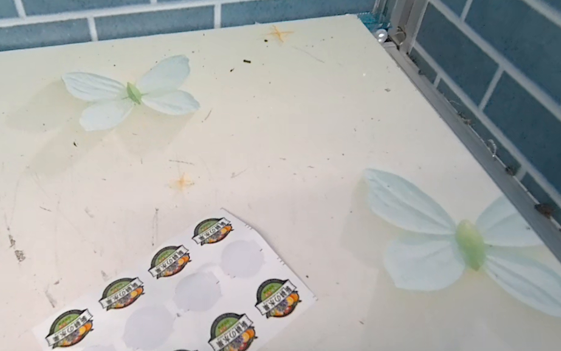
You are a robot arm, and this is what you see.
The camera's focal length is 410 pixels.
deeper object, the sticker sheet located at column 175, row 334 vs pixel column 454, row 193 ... pixel column 454, row 193
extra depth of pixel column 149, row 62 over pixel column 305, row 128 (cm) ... 5
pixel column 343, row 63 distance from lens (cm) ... 39
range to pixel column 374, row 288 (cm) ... 22
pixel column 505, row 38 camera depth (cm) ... 38
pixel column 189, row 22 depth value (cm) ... 39
